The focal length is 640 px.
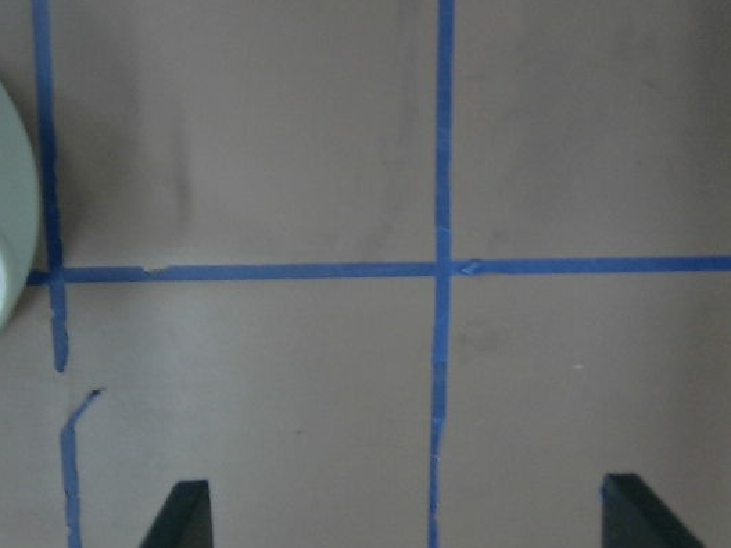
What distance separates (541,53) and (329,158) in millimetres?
144

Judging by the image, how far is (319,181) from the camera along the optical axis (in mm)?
398

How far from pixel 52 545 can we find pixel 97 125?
0.926 feet

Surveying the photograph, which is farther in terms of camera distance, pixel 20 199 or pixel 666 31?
pixel 666 31

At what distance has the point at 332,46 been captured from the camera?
0.38 metres

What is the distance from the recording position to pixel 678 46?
0.39 metres

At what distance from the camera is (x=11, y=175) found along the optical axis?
0.35 metres

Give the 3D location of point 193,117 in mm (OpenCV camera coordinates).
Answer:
(-104, -95, 387)

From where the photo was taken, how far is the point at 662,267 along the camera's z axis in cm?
41.8

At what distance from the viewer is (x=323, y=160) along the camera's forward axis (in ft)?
1.30

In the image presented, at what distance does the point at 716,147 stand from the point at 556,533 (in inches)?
10.89

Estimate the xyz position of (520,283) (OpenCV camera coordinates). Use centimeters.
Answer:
(10.0, 0.6, 41.6)

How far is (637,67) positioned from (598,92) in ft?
0.09

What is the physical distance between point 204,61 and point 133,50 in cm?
4.2

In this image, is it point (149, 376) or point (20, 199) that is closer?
point (20, 199)

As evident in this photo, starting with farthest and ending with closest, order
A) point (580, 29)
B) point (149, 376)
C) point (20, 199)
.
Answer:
point (149, 376) → point (580, 29) → point (20, 199)

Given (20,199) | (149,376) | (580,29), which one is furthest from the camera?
(149,376)

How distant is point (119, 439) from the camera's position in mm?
422

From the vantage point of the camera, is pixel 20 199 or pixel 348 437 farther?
pixel 348 437

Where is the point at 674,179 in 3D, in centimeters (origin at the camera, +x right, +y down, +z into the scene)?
(19.5, -6.0, 40.9)

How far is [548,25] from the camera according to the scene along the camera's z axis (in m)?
0.39

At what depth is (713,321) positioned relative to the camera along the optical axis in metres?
0.43

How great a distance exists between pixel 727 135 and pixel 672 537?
0.36m
